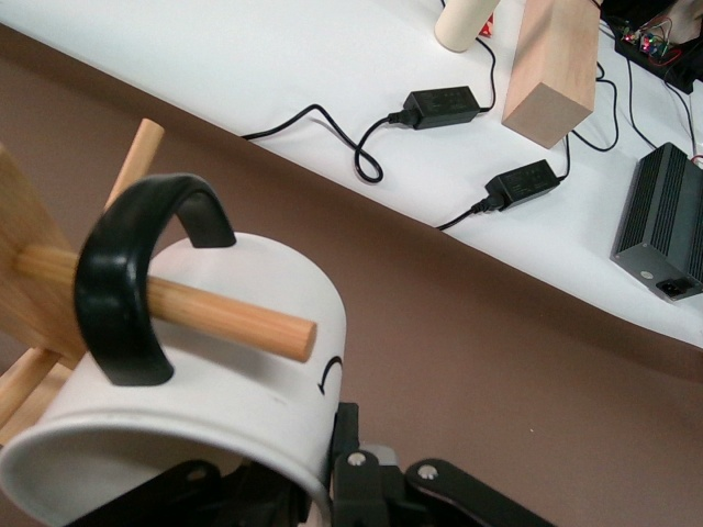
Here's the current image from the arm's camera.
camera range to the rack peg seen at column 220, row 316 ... 93 millimeters
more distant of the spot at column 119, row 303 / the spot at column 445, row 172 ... The spot at column 445, row 172
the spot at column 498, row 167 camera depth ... 632 millimeters
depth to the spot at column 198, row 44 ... 533 millimeters
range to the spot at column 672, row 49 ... 922 millimeters
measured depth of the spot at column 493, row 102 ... 681 millimeters
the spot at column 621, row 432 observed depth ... 519 millimeters
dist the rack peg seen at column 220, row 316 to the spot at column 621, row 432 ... 588 millimeters
